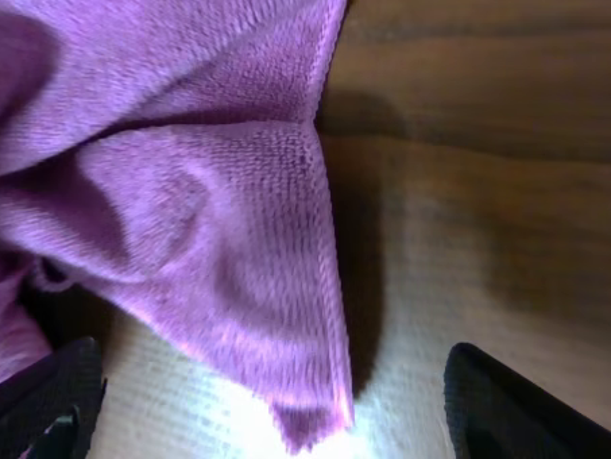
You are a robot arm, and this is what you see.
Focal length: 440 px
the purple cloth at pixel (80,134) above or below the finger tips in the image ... above
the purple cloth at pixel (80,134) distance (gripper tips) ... 3.5 inches
